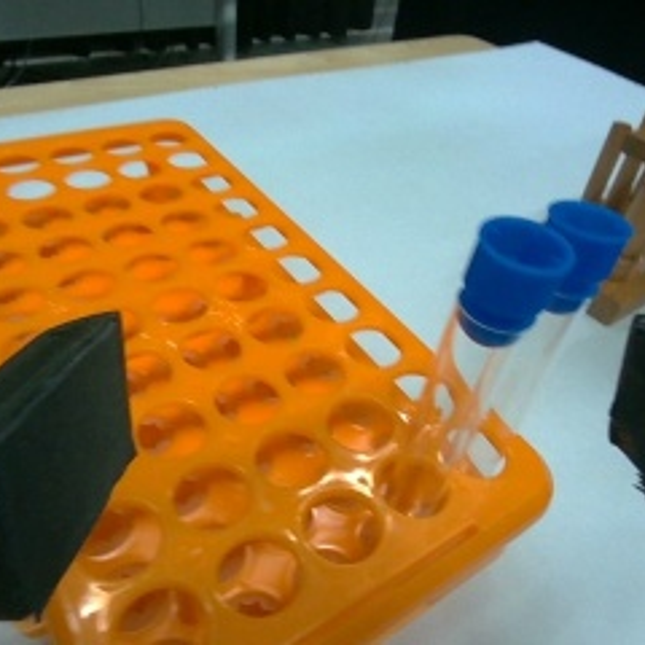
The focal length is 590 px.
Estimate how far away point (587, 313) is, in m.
0.289
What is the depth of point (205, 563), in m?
0.127
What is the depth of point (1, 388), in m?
0.071
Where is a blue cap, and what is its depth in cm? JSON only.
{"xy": [520, 262], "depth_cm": 10.0}
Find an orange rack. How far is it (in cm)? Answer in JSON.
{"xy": [251, 546], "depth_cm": 13.4}
